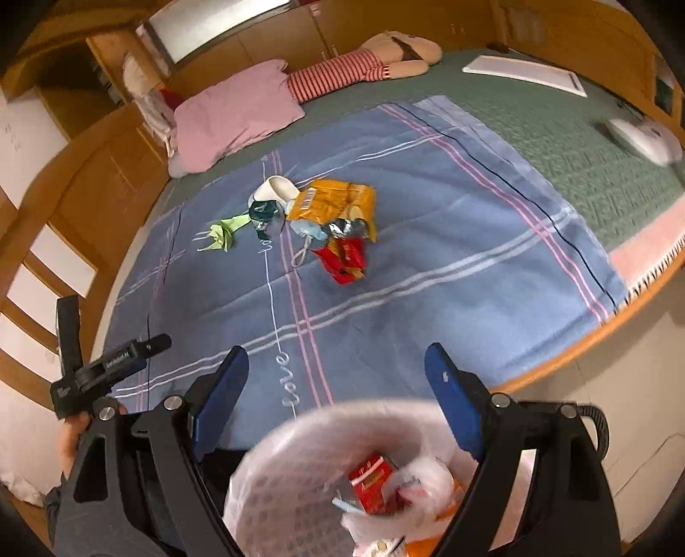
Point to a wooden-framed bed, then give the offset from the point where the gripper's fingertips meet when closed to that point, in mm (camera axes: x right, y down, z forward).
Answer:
[524, 346], offset (190, 34, 87)

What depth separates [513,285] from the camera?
0.821ft

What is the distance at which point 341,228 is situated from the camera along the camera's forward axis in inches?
13.20

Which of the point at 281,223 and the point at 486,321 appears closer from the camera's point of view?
the point at 486,321

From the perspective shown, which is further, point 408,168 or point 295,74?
point 295,74

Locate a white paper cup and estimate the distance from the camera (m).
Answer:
(274, 190), 0.413 m

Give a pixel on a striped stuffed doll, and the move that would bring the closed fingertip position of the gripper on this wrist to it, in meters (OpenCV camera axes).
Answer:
[364,69], offset (0.100, -0.877, 0.684)

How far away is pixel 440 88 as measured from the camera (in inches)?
24.64

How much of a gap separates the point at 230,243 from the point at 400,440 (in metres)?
0.426

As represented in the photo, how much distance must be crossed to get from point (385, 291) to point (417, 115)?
1.596ft

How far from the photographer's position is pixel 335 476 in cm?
26.4

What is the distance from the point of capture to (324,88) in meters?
0.862

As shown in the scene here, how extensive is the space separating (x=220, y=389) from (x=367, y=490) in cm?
27.5

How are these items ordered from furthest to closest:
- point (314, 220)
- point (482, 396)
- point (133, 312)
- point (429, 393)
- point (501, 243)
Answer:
point (133, 312) → point (314, 220) → point (501, 243) → point (429, 393) → point (482, 396)

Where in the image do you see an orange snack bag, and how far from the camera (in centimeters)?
(334, 201), 34.8 centimeters

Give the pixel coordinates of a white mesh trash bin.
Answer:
[274, 484]

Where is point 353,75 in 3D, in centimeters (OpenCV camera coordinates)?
(5.6, -81.8, 83.2)

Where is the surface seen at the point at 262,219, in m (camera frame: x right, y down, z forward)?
(-0.121, -0.092, 0.396)

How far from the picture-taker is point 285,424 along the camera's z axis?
18.7 centimetres

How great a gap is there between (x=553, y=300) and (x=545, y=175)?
0.243 metres

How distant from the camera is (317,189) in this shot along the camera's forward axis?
14.13 inches

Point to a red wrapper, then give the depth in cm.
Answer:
(344,259), 31.2 cm

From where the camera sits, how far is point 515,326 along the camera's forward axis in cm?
22.8
